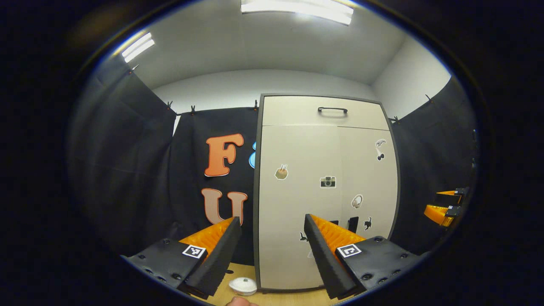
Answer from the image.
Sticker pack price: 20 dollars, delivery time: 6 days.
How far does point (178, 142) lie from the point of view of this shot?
Around 82.0 cm

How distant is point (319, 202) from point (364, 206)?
Around 15.7 cm

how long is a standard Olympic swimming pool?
An Olympic swimming pool is 50 metres long.

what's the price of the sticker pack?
The sticker pack costs 20 dollars.

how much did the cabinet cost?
Can't tell from a photo.

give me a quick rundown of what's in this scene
A fisheye view shows a pale cabinet with stickers on its front, standing among black curtains. Large orange letters hang on the curtain to the left, and a gripper with orange-lined fingers reaches in from the bottom. A small white object sits on the floor near the cabinet.

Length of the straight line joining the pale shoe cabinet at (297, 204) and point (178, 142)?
Around 92.3 cm

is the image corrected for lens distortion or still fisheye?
Still fisheye, with curved edges and a dark border around the view.

